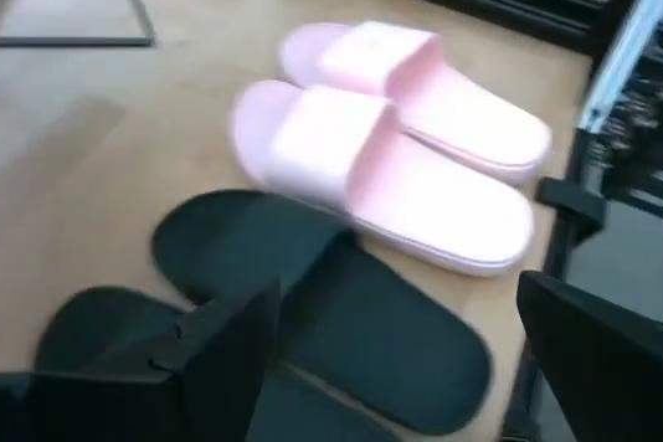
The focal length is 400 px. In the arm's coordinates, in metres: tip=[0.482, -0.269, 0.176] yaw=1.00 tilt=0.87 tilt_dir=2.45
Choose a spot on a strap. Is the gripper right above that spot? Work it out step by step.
Strap: pixel (271, 247)
Spot straight below the gripper: (351, 376)
Gap right in the picture: about -0.053 m
Gap up in the picture: about 0.067 m
Picture right, in the arm's axes = (cos(yaw), sin(yaw)) = (cos(1.00), sin(1.00)) = (0.540, 0.841)
Picture up, in the arm's axes = (-sin(yaw), cos(yaw)) = (-0.841, 0.540)
Move = gap right * picture right + gap up * picture up = -0.053 * (0.540, 0.841) + 0.067 * (-0.841, 0.540) = (-0.085, -0.008) m
Goal = tip + move = (0.482, -0.269) + (-0.085, -0.008) = (0.397, -0.277) m
Length of the move = sqrt((-0.085)^2 + (-0.008)^2) = 0.085 m
Lined up (within 0.02 m)? 0.085 >= 0.02, so no
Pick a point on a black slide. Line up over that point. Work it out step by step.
Black slide: pixel (368, 334)
Spot straight below the gripper: (351, 376)
Gap right in the picture: about 0.011 m
Gap up in the picture: about 0.026 m
Picture right, in the arm's axes = (cos(yaw), sin(yaw)) = (cos(1.00), sin(1.00)) = (0.540, 0.841)
Picture up, in the arm's axes = (-sin(yaw), cos(yaw)) = (-0.841, 0.540)
Move = gap right * picture right + gap up * picture up = 0.011 * (0.540, 0.841) + 0.026 * (-0.841, 0.540) = (-0.016, 0.023) m
Goal = tip + move = (0.482, -0.269) + (-0.016, 0.023) = (0.466, -0.246) m
Length of the move = sqrt((-0.016)^2 + 0.023^2) = 0.028 m
Already lined up (within 0.02 m)? 0.028 >= 0.02, so no
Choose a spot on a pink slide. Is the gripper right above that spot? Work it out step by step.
Pink slide: pixel (379, 58)
Spot straight below the gripper: (351, 376)
Gap right in the picture: about 0.015 m
Gap up in the picture: about 0.236 m
Picture right, in the arm's axes = (cos(yaw), sin(yaw)) = (cos(1.00), sin(1.00)) = (0.540, 0.841)
Picture up, in the arm's axes = (-sin(yaw), cos(yaw)) = (-0.841, 0.540)
Move = gap right * picture right + gap up * picture up = 0.015 * (0.540, 0.841) + 0.236 * (-0.841, 0.540) = (-0.190, 0.140) m
Goal = tip + move = (0.482, -0.269) + (-0.190, 0.140) = (0.292, -0.129) m
Length of the move = sqrt((-0.190)^2 + 0.140^2) = 0.236 m
Lined up (within 0.02 m)? 0.236 >= 0.02, so no
